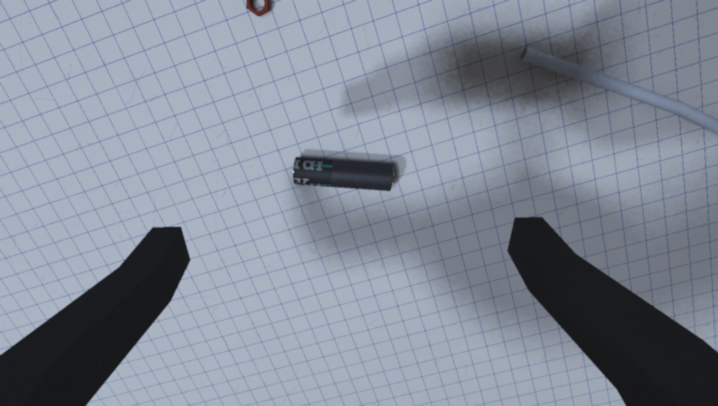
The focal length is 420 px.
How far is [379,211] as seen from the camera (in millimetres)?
232

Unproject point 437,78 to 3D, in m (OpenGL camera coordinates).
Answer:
(0.038, 0.061, -0.208)

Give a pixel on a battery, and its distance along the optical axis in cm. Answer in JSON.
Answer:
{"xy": [343, 173], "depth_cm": 21.1}

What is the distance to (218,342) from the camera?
0.868 feet

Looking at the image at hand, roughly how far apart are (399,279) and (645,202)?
139mm

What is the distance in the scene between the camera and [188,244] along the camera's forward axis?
0.242 meters

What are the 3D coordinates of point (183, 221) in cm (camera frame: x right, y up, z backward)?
(-9.8, -1.0, -23.7)

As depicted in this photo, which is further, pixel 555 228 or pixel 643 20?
pixel 555 228

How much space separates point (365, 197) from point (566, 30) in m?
0.127

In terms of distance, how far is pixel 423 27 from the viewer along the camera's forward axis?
7.88 inches

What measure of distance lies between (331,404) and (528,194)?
0.184m

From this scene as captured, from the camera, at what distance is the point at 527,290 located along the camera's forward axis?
0.811ft

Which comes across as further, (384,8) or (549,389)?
(549,389)

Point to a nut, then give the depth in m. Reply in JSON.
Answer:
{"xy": [260, 12], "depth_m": 0.195}

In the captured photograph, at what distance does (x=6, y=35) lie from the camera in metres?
0.205

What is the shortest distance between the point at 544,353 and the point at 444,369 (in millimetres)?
63

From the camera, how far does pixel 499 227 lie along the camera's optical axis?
0.768ft

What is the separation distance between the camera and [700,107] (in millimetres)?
210

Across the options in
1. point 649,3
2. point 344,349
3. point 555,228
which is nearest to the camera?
point 649,3
